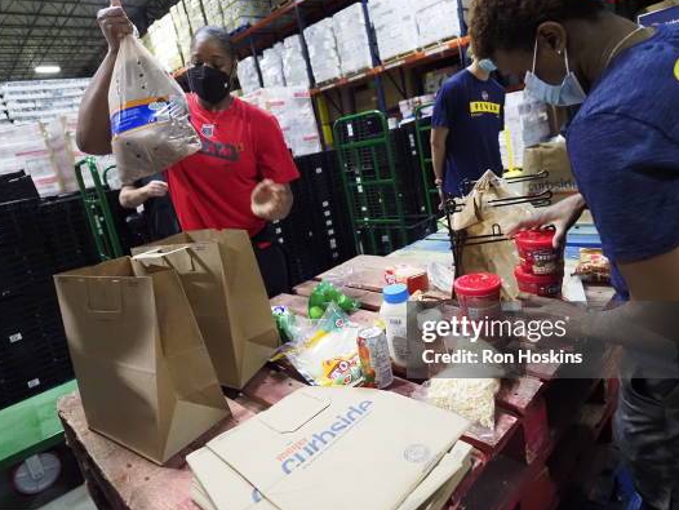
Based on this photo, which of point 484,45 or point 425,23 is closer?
point 484,45

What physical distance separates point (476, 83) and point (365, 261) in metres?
1.76

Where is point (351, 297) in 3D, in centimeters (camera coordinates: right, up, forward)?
(4, -15, 155)

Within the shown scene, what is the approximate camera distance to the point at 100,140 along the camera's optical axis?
1.50 m

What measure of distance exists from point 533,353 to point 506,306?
0.45ft

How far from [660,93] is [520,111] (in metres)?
3.51

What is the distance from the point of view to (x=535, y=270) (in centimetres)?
108

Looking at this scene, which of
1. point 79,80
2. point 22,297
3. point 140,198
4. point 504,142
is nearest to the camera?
point 140,198

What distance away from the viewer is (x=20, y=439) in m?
1.98

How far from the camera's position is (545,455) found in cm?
103

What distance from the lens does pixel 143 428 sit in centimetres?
91

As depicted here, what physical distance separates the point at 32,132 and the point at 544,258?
17.3 ft

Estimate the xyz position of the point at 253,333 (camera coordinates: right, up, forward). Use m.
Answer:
(-0.23, -0.21, 1.15)

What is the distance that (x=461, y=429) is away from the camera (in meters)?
0.79

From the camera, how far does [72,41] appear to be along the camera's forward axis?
1470 centimetres

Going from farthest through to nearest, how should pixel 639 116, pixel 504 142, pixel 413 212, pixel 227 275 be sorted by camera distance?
pixel 413 212 > pixel 504 142 > pixel 227 275 > pixel 639 116

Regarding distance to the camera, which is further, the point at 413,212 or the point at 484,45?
the point at 413,212

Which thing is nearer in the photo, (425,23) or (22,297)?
(22,297)

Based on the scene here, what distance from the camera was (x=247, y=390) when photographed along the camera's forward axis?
3.64ft

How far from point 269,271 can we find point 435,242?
87cm

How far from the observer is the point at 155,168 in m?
1.17

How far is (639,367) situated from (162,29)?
8996 mm

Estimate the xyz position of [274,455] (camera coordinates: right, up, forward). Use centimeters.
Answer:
(-12, -37, 79)
